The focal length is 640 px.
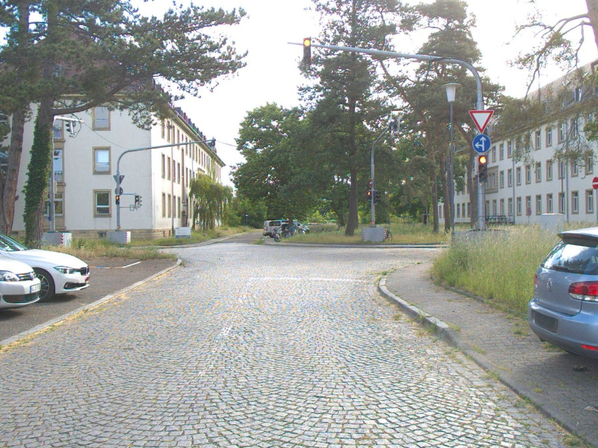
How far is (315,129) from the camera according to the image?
155 ft

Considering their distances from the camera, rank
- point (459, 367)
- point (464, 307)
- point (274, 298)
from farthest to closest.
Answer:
point (274, 298), point (464, 307), point (459, 367)

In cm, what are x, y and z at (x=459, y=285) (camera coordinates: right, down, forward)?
(334, 122, 1323)

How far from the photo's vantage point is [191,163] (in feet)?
255

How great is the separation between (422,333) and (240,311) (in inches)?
134

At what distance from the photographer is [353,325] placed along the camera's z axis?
9.67 metres

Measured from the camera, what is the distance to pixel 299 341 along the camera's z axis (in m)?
8.32

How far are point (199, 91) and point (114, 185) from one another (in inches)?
1142

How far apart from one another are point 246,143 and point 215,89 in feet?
124

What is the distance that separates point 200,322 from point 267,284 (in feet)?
18.8

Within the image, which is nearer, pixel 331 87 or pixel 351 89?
pixel 351 89

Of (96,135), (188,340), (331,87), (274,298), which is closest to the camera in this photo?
(188,340)

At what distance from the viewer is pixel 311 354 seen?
7.52m

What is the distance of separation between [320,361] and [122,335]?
3.34 m

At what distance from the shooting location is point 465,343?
8.07 m

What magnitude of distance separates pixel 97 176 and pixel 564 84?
40368mm

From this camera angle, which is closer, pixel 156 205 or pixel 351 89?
pixel 351 89

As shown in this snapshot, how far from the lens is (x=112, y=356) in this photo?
745 cm

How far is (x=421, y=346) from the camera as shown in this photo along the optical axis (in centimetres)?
820

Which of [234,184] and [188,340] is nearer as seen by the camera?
[188,340]

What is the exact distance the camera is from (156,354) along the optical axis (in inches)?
298

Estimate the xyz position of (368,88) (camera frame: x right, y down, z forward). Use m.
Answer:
(4.81, -8.97, 44.14)

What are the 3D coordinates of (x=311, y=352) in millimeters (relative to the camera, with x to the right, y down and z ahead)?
(154, 1463, 7612)
